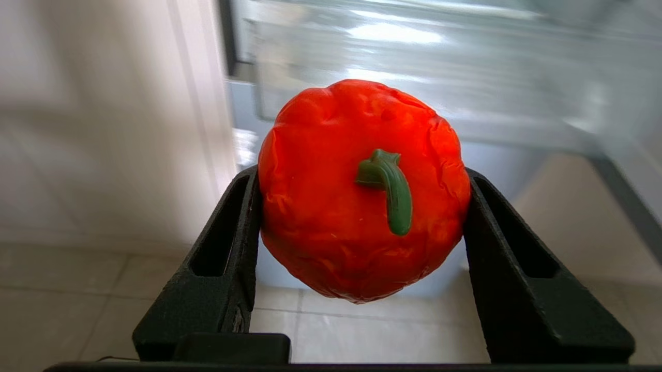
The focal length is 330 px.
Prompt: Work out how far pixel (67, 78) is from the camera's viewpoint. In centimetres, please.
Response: The camera is 66 centimetres from pixel (67, 78).

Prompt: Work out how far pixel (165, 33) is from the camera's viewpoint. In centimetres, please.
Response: The camera is 59 centimetres from pixel (165, 33).

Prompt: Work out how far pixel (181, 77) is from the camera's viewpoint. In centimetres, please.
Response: The camera is 66 centimetres from pixel (181, 77).

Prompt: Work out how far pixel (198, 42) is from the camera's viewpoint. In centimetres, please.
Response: The camera is 61 centimetres from pixel (198, 42).

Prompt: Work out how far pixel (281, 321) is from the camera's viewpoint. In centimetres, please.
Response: The camera is 107 centimetres from pixel (281, 321).

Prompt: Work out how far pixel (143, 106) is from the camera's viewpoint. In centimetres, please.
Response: The camera is 71 centimetres from pixel (143, 106).

